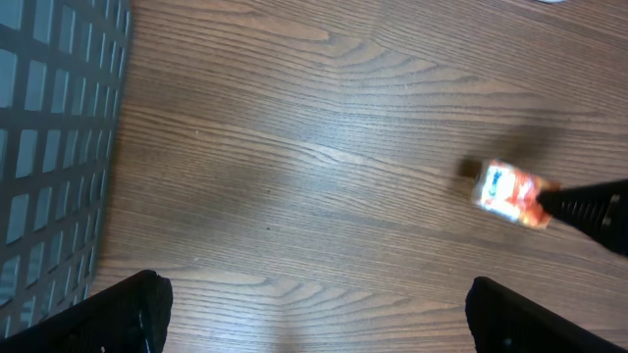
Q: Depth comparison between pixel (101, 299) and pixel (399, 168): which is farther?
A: pixel (399, 168)
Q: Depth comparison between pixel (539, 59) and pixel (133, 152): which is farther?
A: pixel (539, 59)
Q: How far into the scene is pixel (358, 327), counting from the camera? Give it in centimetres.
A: 39.4 centimetres
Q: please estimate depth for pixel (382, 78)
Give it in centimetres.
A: 36.0 centimetres
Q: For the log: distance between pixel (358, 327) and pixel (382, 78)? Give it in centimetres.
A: 30.0 centimetres
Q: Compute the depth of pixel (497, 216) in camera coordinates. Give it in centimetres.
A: 40.4 centimetres
